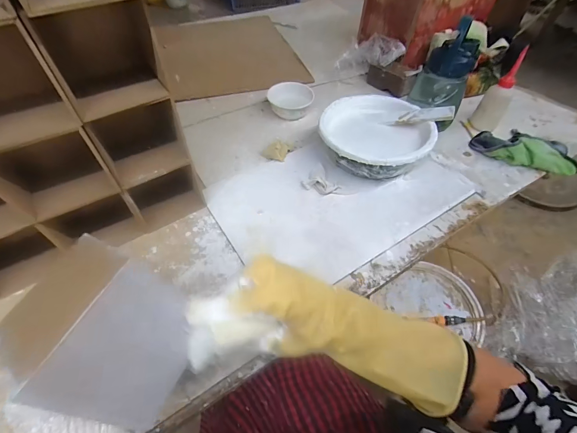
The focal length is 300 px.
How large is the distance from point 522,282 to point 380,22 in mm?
1048

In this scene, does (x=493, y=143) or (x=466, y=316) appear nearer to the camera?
(x=493, y=143)

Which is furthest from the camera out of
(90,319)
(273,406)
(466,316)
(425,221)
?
(466,316)

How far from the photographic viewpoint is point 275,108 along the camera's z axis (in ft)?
2.385

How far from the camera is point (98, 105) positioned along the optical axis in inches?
14.34

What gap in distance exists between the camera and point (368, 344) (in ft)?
0.951

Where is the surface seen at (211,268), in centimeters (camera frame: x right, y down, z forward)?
(-12.4, 8.2, 48.1)

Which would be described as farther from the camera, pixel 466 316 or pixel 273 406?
pixel 466 316

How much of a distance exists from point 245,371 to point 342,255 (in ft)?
0.730

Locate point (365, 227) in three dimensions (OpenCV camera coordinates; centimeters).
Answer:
(13.5, 1.9, 52.9)

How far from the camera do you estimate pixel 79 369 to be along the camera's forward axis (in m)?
0.210

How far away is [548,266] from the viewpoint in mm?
1175

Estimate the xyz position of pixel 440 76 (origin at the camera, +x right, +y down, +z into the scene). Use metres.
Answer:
(0.318, -0.294, 0.632)

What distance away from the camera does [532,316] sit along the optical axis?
40.56 inches

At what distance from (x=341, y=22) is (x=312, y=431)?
4.392 feet

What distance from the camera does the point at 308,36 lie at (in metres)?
1.157

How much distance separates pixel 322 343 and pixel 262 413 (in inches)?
10.46

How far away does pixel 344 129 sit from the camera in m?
0.602

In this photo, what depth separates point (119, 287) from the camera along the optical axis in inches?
8.87

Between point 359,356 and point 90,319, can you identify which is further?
point 359,356

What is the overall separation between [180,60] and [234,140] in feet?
1.394

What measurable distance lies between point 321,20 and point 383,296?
1104mm

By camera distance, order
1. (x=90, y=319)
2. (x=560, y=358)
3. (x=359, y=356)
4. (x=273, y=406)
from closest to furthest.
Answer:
(x=90, y=319)
(x=359, y=356)
(x=273, y=406)
(x=560, y=358)
